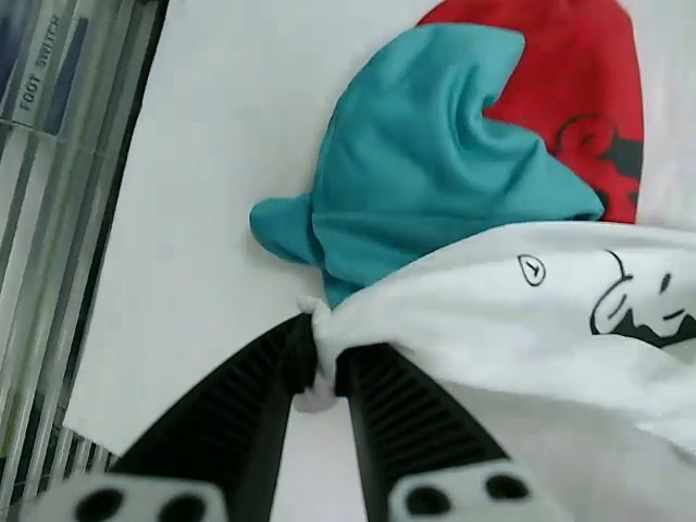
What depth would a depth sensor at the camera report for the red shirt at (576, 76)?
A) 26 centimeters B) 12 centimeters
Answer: A
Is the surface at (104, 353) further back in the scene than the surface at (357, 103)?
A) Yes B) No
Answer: A
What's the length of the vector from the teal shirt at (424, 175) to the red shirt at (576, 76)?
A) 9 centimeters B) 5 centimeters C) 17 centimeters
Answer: A
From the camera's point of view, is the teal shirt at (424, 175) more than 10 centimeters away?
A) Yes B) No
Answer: A
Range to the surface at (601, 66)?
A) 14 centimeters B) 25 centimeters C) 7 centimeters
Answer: B
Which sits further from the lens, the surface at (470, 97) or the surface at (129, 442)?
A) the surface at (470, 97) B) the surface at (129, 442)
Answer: B
